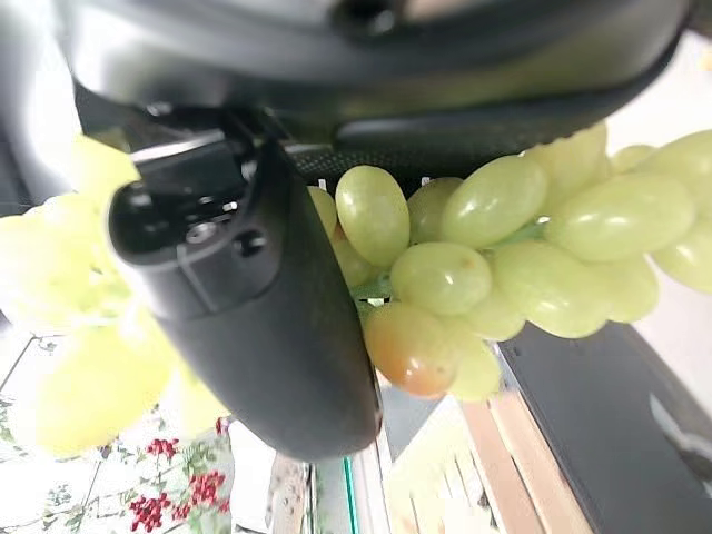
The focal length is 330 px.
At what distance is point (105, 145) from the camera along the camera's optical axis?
71mm

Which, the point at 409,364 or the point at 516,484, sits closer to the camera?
the point at 409,364

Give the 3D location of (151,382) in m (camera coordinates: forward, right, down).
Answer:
(0.088, -0.054, 0.028)

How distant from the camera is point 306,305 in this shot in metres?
0.063

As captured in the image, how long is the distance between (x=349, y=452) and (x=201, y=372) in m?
0.049

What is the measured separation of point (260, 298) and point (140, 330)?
0.050 meters

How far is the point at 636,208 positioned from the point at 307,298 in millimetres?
92

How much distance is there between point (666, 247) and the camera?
0.317 feet

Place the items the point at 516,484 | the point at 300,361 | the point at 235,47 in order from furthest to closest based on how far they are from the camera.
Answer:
the point at 516,484 > the point at 300,361 > the point at 235,47

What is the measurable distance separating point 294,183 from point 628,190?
91 mm

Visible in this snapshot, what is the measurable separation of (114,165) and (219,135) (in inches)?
1.82

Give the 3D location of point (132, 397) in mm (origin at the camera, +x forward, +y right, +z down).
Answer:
(86, -58, 31)

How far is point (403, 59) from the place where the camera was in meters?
0.046

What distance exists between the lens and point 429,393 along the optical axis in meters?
0.086

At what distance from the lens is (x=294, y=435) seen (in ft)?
0.264

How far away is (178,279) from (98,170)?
5.7cm

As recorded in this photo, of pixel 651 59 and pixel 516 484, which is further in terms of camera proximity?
pixel 516 484

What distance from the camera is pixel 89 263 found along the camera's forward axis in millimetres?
92

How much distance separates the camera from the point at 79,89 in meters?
0.062

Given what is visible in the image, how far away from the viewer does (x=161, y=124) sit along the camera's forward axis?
2.08 inches

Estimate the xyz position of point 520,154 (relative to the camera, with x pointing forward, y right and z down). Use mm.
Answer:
(87, 43, -32)

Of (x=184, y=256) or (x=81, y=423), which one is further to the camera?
(x=81, y=423)

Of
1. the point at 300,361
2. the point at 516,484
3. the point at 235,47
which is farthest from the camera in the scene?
the point at 516,484
